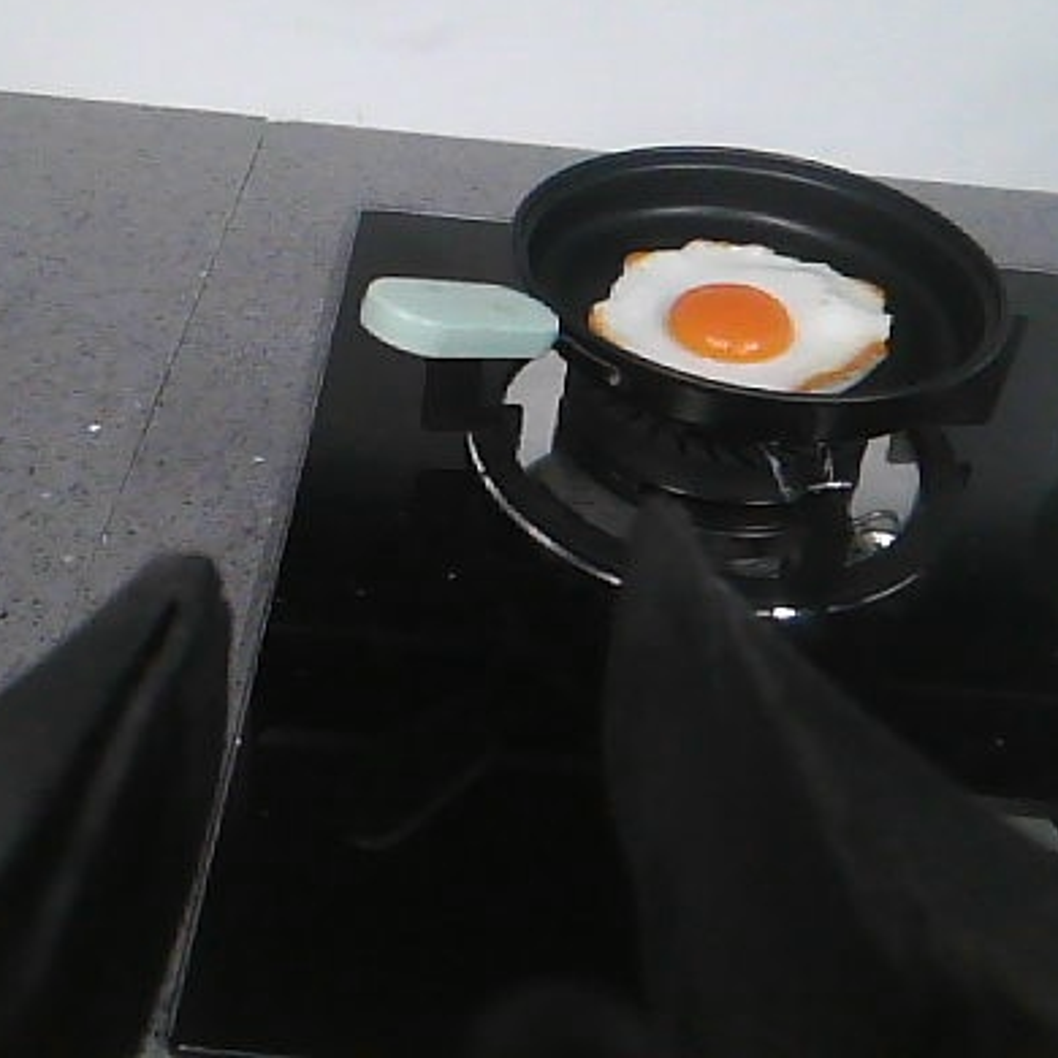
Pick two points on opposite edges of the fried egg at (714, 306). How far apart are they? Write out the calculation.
Actual span ≈ 9.2 cm
Opposite edges: (614, 282), (885, 349)
Apparent span = sqrt((885 - 614)^2 + (349 - 282)^2) = 279 px
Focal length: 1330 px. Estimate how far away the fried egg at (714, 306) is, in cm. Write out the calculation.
Distance = focal length * actual span / apparent span = 1330 * 9.2 / 279 = 43.9 cm
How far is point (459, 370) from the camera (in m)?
0.467
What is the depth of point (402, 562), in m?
0.440
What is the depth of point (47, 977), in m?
0.076
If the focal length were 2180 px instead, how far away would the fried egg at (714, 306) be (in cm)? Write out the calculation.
Distance = focal length * actual span / apparent span = 2180 * 9.2 / 279 = 71.9 cm
